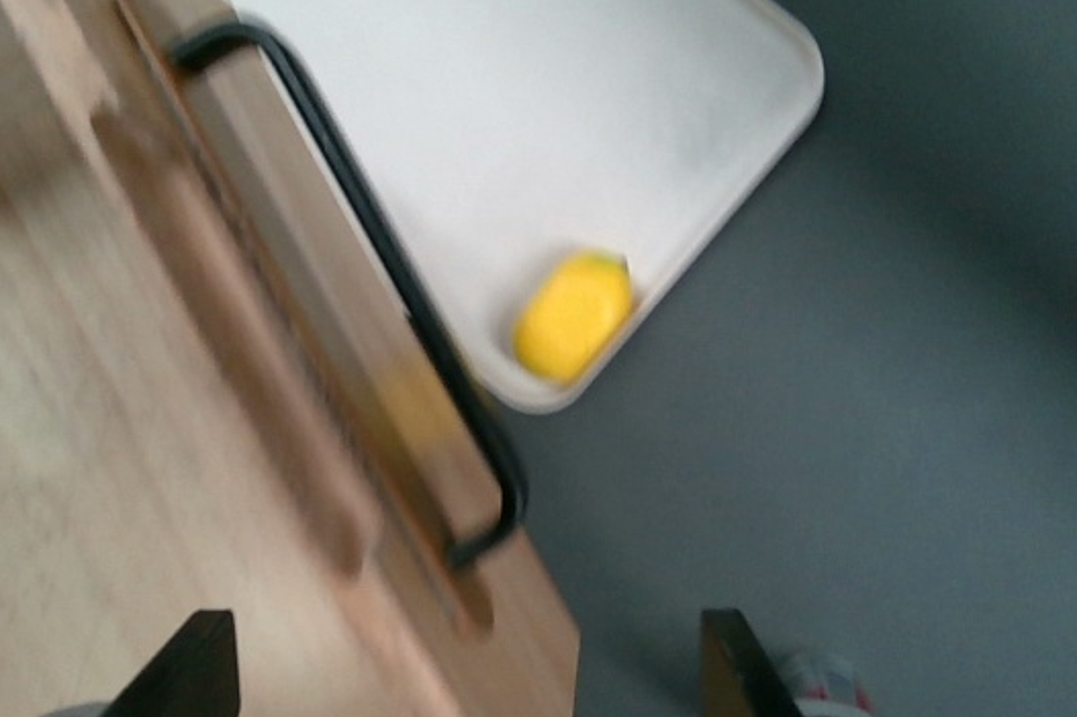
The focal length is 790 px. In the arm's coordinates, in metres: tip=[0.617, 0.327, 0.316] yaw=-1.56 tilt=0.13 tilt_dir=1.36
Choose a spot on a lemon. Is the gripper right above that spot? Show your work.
Lemon: pixel (579, 307)
Going straight down, the gripper lands at: (503, 528)
Offset right in the picture ≈ 0.012 m
Offset up in the picture ≈ 0.051 m
Picture right, in the arm's axes = (cos(yaw), sin(yaw)) = (cos(-1.56), sin(-1.56)) = (0.011, -1.000)
Picture up, in the arm's axes = (-sin(yaw), cos(yaw)) = (1.000, 0.011)
Move = offset right × picture right + offset up × picture up = 0.012 × (0.011, -1.000) + 0.051 × (1.000, 0.011) = (0.051, -0.011) m
Goal = tip + move = (0.617, 0.327) + (0.051, -0.011) = (0.668, 0.316) m
Length of the move = √(0.051² + (-0.011)²) = 0.052 m
Lined up (within 0.02 m)? 0.052 ≥ 0.02, so no
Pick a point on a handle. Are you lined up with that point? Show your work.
Handle: pixel (225, 37)
Going straight down, the gripper lands at: (503, 528)
Offset right in the picture ≈ -0.067 m
Offset up in the picture ≈ 0.131 m
Picture right, in the arm's axes = (cos(yaw), sin(yaw)) = (cos(-1.56), sin(-1.56)) = (0.011, -1.000)
Picture up, in the arm's axes = (-sin(yaw), cos(yaw)) = (1.000, 0.011)
Move = offset right × picture right + offset up × picture up = -0.067 × (0.011, -1.000) + 0.131 × (1.000, 0.011) = (0.130, 0.068) m
Goal = tip + move = (0.617, 0.327) + (0.130, 0.068) = (0.747, 0.395) m
Length of the move = √(0.130² + 0.068²) = 0.147 m
Lined up (within 0.02 m)? 0.147 ≥ 0.02, so no
